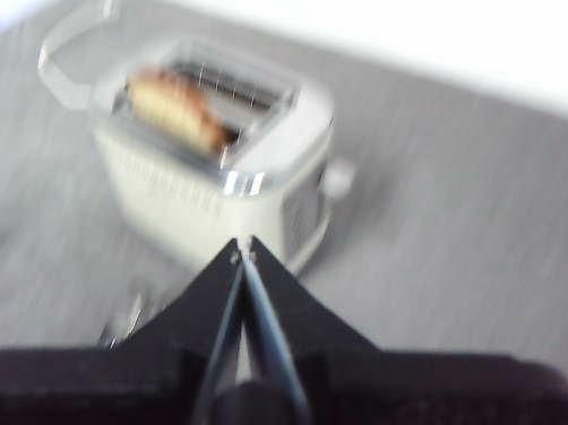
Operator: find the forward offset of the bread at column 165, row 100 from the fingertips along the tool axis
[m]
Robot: 0.356 metres.
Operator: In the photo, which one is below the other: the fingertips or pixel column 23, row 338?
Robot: Pixel column 23, row 338.
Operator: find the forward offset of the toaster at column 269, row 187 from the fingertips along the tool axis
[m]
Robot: 0.290 metres.
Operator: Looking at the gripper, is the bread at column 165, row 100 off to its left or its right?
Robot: Left.
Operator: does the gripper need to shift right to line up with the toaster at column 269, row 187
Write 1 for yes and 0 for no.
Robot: 1
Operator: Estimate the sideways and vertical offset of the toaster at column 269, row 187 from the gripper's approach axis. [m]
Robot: 0.021 metres right, 0.113 metres down.
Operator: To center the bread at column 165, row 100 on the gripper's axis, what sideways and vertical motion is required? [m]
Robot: 0.073 metres left, 0.054 metres down.
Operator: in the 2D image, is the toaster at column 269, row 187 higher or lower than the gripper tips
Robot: Higher.
